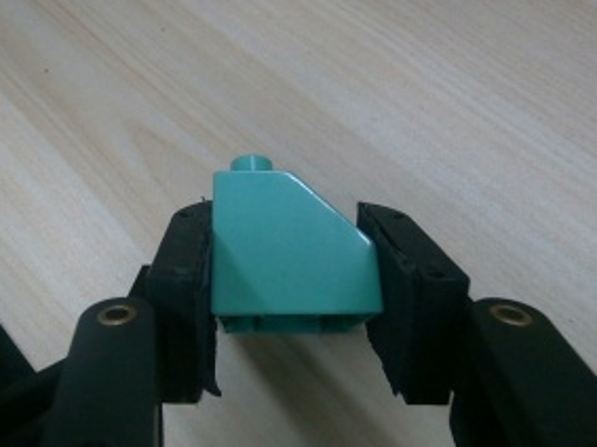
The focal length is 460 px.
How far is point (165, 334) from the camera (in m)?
0.075
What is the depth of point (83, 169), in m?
0.141
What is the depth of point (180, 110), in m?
0.144
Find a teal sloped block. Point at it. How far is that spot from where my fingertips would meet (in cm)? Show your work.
Where the fingertips would meet: at (283, 243), depth ~ 11.2 cm
Teal sloped block: at (281, 251), depth ~ 8.8 cm
Ahead = object depth - fingertip depth = 8.8 - 11.2 = -2.4 cm
Right of the fingertips ~ -0.2 cm
Down from the fingertips ~ 0.0 cm
Total distance = sqrt(ahead**2 + right**2 + down**2) = sqrt((-2.4)**2 + (-0.2)**2 + 0.0**2) = 2.4 cm
